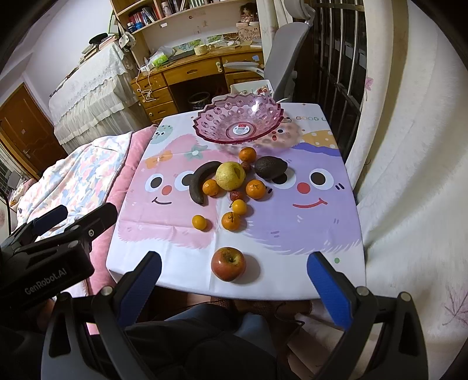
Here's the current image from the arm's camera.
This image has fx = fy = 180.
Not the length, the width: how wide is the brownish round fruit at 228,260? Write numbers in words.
Six centimetres

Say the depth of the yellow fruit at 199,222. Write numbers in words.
Thirty-nine centimetres

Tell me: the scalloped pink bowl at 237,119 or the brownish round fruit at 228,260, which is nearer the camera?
The brownish round fruit

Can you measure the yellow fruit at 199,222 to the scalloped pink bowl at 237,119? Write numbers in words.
Thirty-nine centimetres

